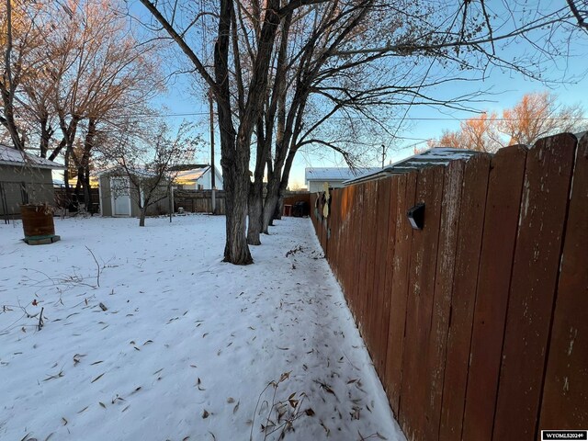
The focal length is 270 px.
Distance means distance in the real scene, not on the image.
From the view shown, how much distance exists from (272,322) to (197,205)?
19.3 meters

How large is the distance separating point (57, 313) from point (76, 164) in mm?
13102

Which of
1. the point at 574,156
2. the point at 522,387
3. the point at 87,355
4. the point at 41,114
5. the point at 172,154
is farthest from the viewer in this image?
the point at 172,154

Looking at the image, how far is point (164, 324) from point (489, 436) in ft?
9.41

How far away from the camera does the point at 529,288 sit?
2.52 ft

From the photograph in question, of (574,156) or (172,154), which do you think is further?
(172,154)

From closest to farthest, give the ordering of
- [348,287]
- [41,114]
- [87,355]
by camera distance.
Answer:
[87,355] < [348,287] < [41,114]

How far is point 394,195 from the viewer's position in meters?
2.06

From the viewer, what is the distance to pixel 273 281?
4.47 metres

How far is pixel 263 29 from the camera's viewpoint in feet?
14.0

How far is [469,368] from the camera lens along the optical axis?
1040 millimetres

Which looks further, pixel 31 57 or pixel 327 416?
pixel 31 57

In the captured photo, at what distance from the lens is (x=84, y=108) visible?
46.5 ft

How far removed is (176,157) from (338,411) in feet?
41.6

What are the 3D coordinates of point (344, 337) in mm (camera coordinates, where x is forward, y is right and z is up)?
(2969, 560, -1286)

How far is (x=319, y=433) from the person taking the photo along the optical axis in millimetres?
1752

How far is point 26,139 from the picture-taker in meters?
3.99

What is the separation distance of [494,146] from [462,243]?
34.3m

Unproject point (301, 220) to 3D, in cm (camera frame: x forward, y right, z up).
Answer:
(1734, 50, 3)

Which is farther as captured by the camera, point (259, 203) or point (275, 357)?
point (259, 203)

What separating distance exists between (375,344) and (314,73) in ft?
21.6

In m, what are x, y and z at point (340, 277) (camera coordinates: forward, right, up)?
(4.40, 0.75, -0.92)

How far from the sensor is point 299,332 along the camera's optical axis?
2955 millimetres
